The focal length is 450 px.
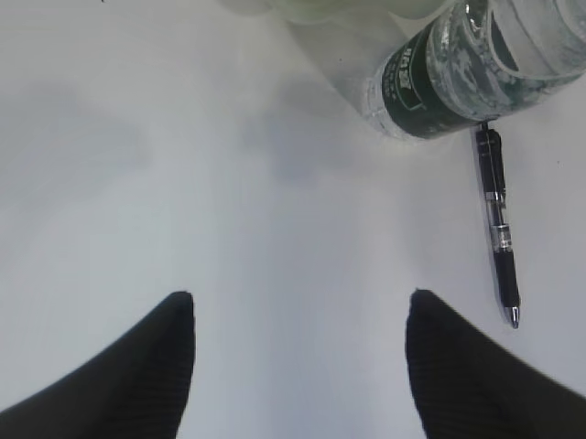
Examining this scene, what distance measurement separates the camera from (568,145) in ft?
1.083

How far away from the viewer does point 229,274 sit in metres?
0.277

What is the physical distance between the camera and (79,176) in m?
0.260

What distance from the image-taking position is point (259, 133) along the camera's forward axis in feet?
0.929

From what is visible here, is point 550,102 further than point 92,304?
Yes

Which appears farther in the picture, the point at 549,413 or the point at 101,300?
the point at 101,300

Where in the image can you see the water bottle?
(458,74)

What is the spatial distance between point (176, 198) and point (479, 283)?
21.1 cm

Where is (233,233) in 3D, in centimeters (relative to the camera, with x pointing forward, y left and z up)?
(27.8, 3.7, -1.8)

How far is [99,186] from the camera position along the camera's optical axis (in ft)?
0.861

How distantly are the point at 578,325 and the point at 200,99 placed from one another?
1.012ft

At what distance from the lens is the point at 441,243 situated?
0.308 m

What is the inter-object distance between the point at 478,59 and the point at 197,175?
16.7 cm

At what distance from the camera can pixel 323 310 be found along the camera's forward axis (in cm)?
28.9

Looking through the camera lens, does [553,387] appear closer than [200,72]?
Yes

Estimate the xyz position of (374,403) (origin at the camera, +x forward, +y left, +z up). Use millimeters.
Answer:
(294, -53, -129)

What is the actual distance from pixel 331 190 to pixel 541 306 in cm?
17.5

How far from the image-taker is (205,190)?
275 millimetres
